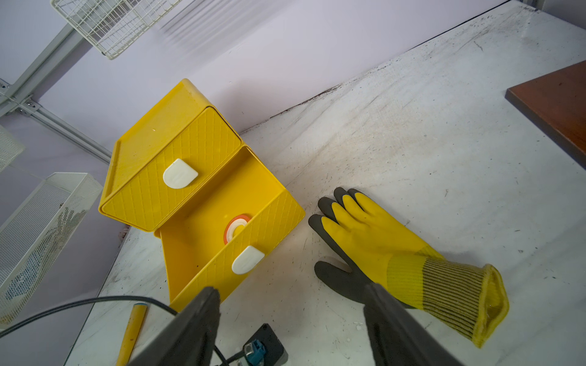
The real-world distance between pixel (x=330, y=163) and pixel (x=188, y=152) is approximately 0.26 m.
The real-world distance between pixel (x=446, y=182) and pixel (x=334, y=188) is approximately 0.17 m.
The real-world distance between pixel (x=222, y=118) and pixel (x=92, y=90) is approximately 0.54 m.
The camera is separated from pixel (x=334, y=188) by 0.38 m.
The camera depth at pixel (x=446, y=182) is 0.30 m.
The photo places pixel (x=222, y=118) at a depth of 0.29 m.
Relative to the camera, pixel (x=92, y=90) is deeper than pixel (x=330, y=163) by 0.14 m.
